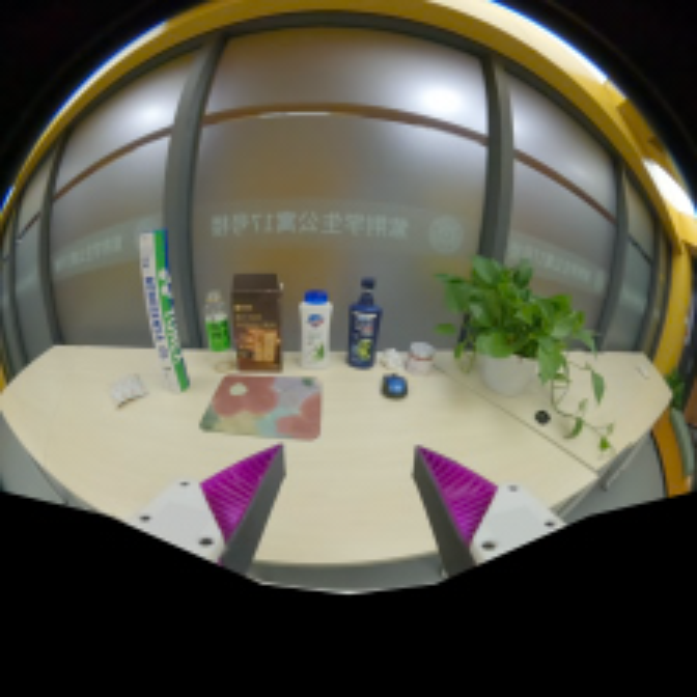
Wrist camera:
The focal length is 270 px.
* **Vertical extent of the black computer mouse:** 40 mm
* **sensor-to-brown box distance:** 592 mm
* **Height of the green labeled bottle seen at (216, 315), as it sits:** 205 mm
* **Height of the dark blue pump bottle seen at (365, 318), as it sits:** 224 mm
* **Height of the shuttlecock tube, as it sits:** 367 mm
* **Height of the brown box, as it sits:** 239 mm
